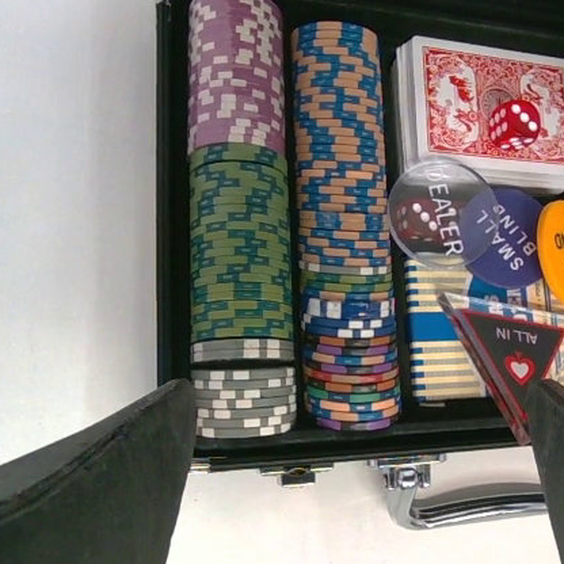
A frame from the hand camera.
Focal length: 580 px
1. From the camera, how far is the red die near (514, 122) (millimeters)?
263 mm
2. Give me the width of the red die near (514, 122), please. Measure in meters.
0.023 m
